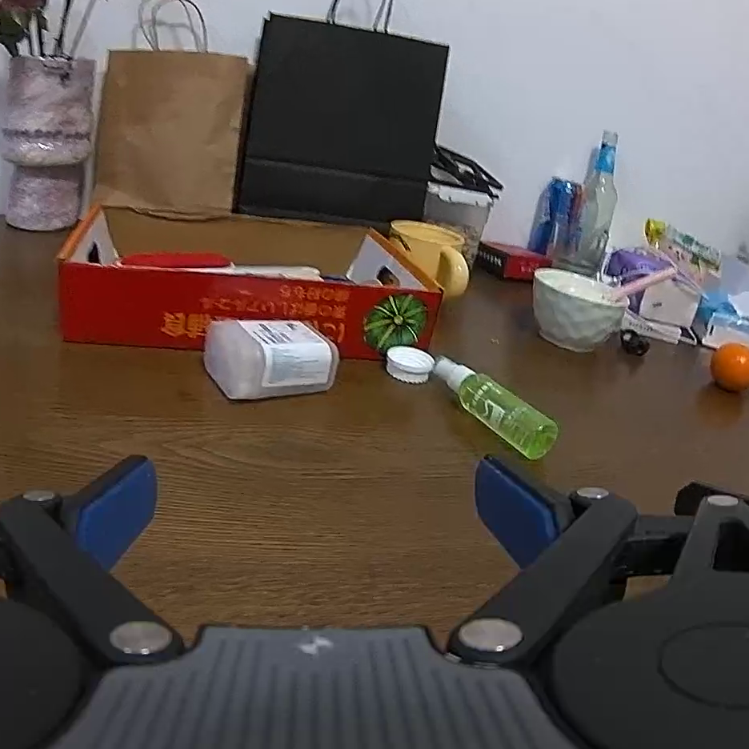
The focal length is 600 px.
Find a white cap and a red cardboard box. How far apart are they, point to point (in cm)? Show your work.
White cap: pixel (407, 365), depth: about 50.0 cm
Red cardboard box: pixel (114, 304), depth: about 46.1 cm
Difference across the image: about 24.5 cm
Depth difference = 50.0 - 46.1 = 3.9 cm
Total distance = sqrt(difference across the image^2 + depth difference^2) = sqrt(24.5^2 + 3.9^2) = 24.8 cm
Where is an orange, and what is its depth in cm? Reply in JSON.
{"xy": [736, 365], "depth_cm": 58.1}
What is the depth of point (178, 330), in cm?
48.2
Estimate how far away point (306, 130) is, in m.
0.765
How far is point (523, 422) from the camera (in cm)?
41.0
